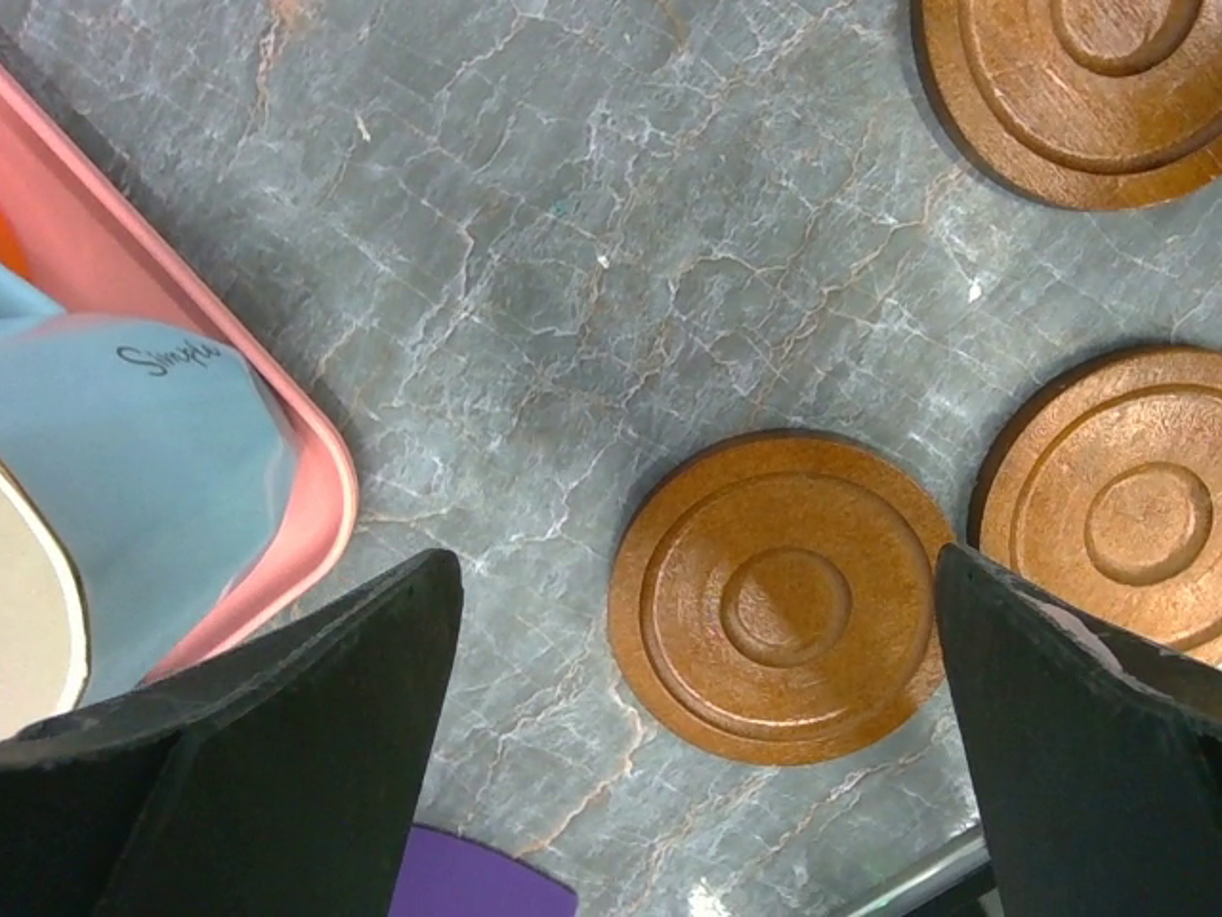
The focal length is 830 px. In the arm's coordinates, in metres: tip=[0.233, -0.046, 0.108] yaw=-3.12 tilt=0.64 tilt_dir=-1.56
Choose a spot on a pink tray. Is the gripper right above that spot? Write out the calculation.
Pink tray: pixel (109, 268)
Where the gripper would land: (694, 441)
Gap right in the image ≈ -0.160 m
Gap up in the image ≈ 0.051 m
Image right, in the arm's axes = (cos(yaw), sin(yaw)) = (cos(-3.12), sin(-3.12)) = (-1.000, -0.022)
Image up, in the arm's axes = (-sin(yaw), cos(yaw)) = (0.022, -1.000)
Move = gap right × image right + gap up × image up = -0.160 × (-1.000, -0.022) + 0.051 × (0.022, -1.000) = (0.161, -0.047) m
New position = tip + move = (0.233, -0.046) + (0.161, -0.047) = (0.394, -0.093) m
Length of the move = √(0.161² + (-0.047)²) = 0.168 m
Lined up (within 0.02 m)? 0.168 ≥ 0.02, so no
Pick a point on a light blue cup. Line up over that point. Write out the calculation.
Light blue cup: pixel (121, 411)
Where the gripper would land: (694, 441)
Gap right in the image ≈ -0.111 m
Gap up in the image ≈ 0.025 m
Image right, in the arm's axes = (cos(yaw), sin(yaw)) = (cos(-3.12), sin(-3.12)) = (-1.000, -0.022)
Image up, in the arm's axes = (-sin(yaw), cos(yaw)) = (0.022, -1.000)
Move = gap right × image right + gap up × image up = -0.111 × (-1.000, -0.022) + 0.025 × (0.022, -1.000) = (0.112, -0.023) m
New position = tip + move = (0.233, -0.046) + (0.112, -0.023) = (0.345, -0.069) m
Length of the move = √(0.112² + (-0.023)²) = 0.114 m
Lined up to begin with (within 0.02 m)? 0.114 ≥ 0.02, so no
